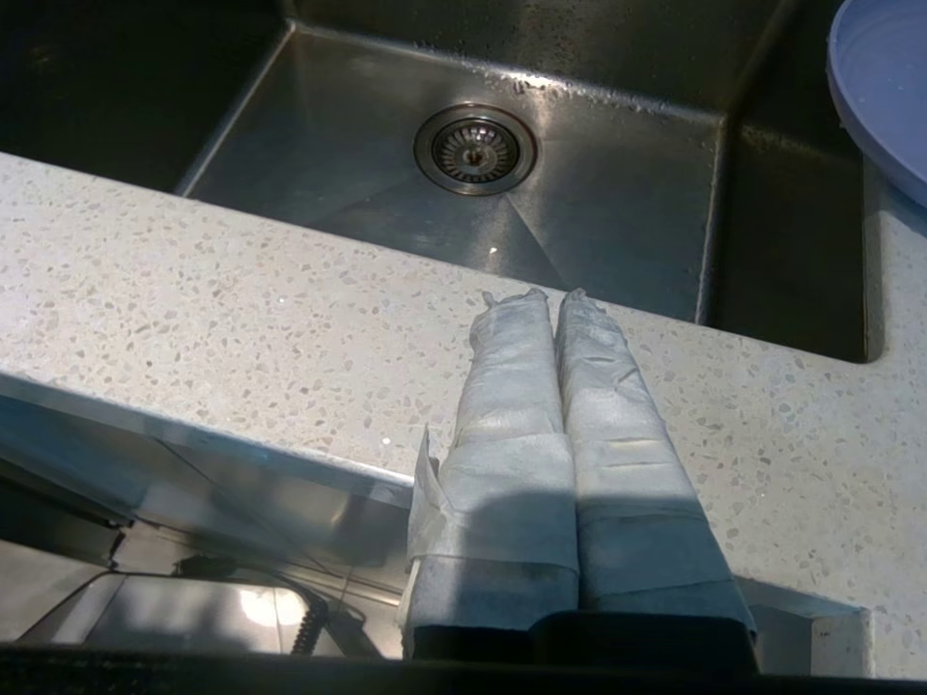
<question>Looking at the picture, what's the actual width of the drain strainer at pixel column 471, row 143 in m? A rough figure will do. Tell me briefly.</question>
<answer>Around 0.12 meters across.</answer>
